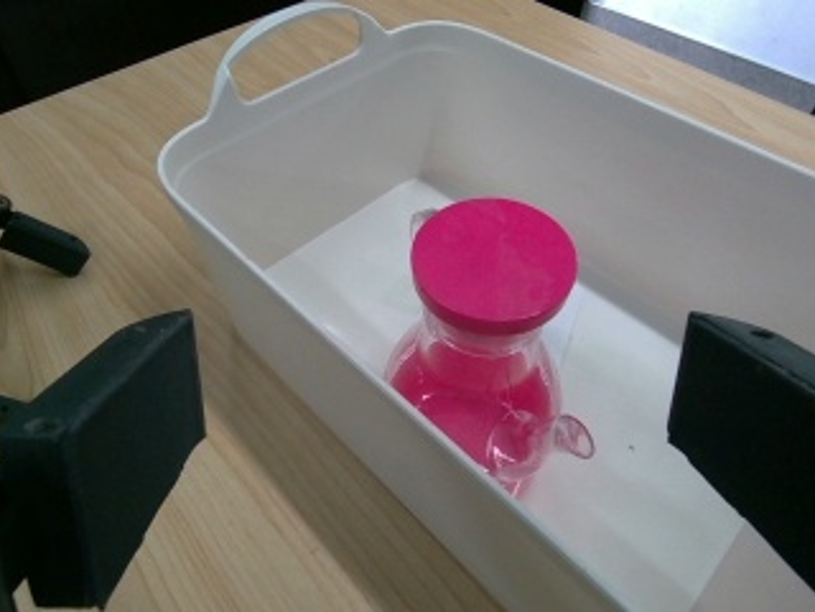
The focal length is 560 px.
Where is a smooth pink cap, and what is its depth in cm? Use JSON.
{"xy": [492, 258], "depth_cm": 14.4}
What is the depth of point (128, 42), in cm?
111.9
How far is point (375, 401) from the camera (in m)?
0.159
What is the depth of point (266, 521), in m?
0.221
